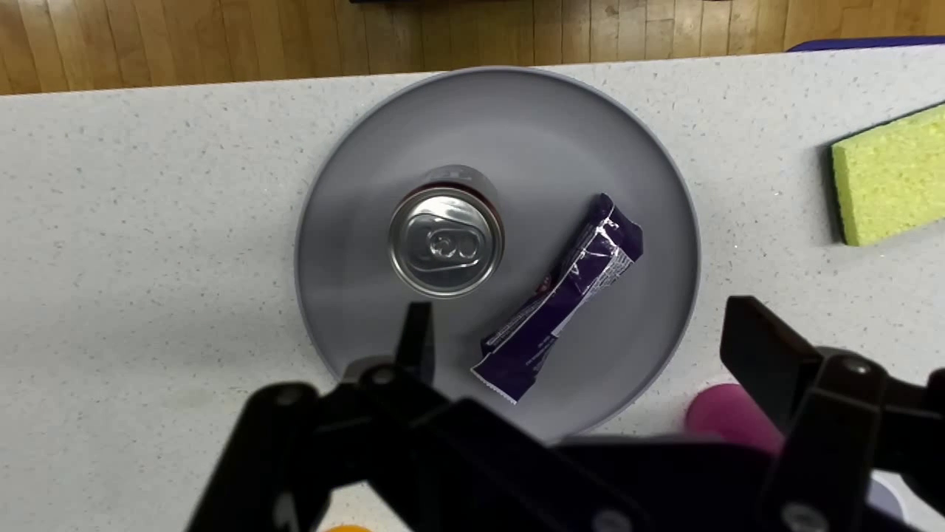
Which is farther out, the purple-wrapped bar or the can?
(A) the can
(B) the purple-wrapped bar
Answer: (B)
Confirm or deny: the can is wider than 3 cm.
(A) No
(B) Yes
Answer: (B)
